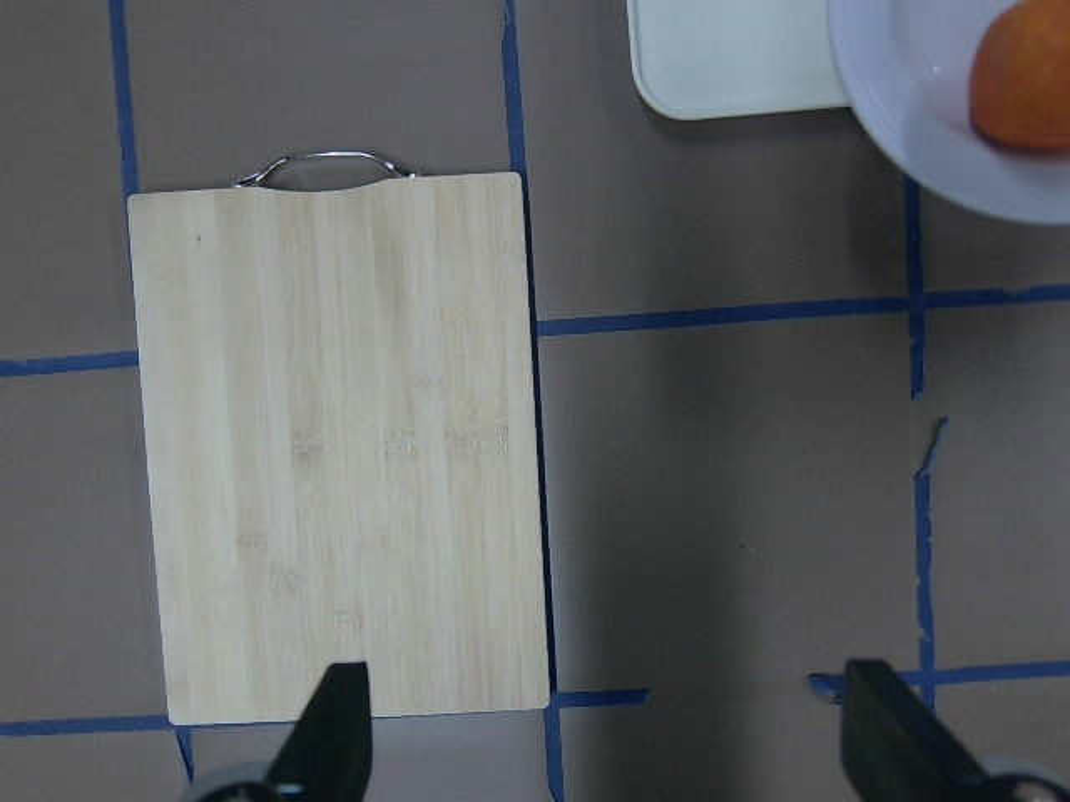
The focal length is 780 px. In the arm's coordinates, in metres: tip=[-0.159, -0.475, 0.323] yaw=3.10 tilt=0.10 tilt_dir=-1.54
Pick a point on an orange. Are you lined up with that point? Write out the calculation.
Orange: pixel (1020, 76)
Going straight down, the gripper lands at: (567, 486)
Gap right in the picture ≈ 0.210 m
Gap up in the picture ≈ 0.202 m
Picture right, in the arm's axes = (cos(yaw), sin(yaw)) = (cos(3.10), sin(3.10)) = (-0.999, 0.042)
Picture up, in the arm's axes = (-sin(yaw), cos(yaw)) = (-0.042, -0.999)
Move = gap right · picture right + gap up · picture up = 0.210 · (-0.999, 0.042) + 0.202 · (-0.042, -0.999) = (-0.218, -0.193) m
New position = tip + move = (-0.159, -0.475) + (-0.218, -0.193) = (-0.377, -0.668) m
Distance to move = √((-0.218)² + (-0.193)²) = 0.291 m
Lined up (within 0.02 m)? 0.291 ≥ 0.02, so no
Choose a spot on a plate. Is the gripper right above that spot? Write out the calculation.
Plate: pixel (900, 50)
Going straight down, the gripper lands at: (567, 486)
Gap right in the picture ≈ 0.176 m
Gap up in the picture ≈ 0.235 m
Picture right, in the arm's axes = (cos(yaw), sin(yaw)) = (cos(3.10), sin(3.10)) = (-0.999, 0.042)
Picture up, in the arm's axes = (-sin(yaw), cos(yaw)) = (-0.042, -0.999)
Move = gap right · picture right + gap up · picture up = 0.176 · (-0.999, 0.042) + 0.235 · (-0.042, -0.999) = (-0.186, -0.227) m
New position = tip + move = (-0.159, -0.475) + (-0.186, -0.227) = (-0.345, -0.702) m
Distance to move = √((-0.186)² + (-0.227)²) = 0.293 m
Lined up (within 0.02 m)? 0.293 ≥ 0.02, so no
